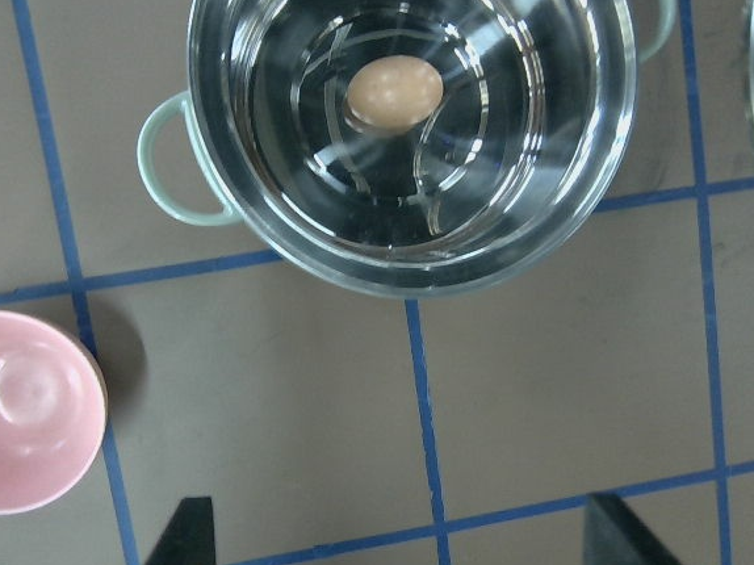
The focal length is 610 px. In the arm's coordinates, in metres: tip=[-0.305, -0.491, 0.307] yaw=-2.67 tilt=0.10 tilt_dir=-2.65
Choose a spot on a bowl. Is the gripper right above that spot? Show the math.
Bowl: pixel (16, 401)
Where the gripper would land: (325, 326)
Offset right in the image ≈ -0.222 m
Offset up in the image ≈ -0.047 m
Image right, in the arm's axes = (cos(yaw), sin(yaw)) = (cos(-2.67), sin(-2.67)) = (-0.891, -0.454)
Image up, in the arm's axes = (-sin(yaw), cos(yaw)) = (0.454, -0.891)
Move = offset right × image right + offset up × image up = -0.222 × (-0.891, -0.454) + (-0.047) × (0.454, -0.891) = (0.176, 0.143) m
Goal = tip + move = (-0.305, -0.491) + (0.176, 0.143) = (-0.129, -0.348) m
Distance to move = √(0.176² + 0.143²) = 0.227 m
Lined up (within 0.02 m)? 0.227 ≥ 0.02, so no
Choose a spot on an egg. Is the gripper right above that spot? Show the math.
Egg: pixel (394, 92)
Where the gripper would land: (325, 326)
Offset right in the image ≈ 0.039 m
Offset up in the image ≈ 0.155 m
Image right, in the arm's axes = (cos(yaw), sin(yaw)) = (cos(-2.67), sin(-2.67)) = (-0.891, -0.454)
Image up, in the arm's axes = (-sin(yaw), cos(yaw)) = (0.454, -0.891)
Move = offset right × image right + offset up × image up = 0.039 × (-0.891, -0.454) + 0.155 × (0.454, -0.891) = (0.036, -0.156) m
Goal = tip + move = (-0.305, -0.491) + (0.036, -0.156) = (-0.269, -0.647) m
Distance to move = √(0.036² + (-0.156)²) = 0.160 m
Lined up (within 0.02 m)? 0.160 ≥ 0.02, so no
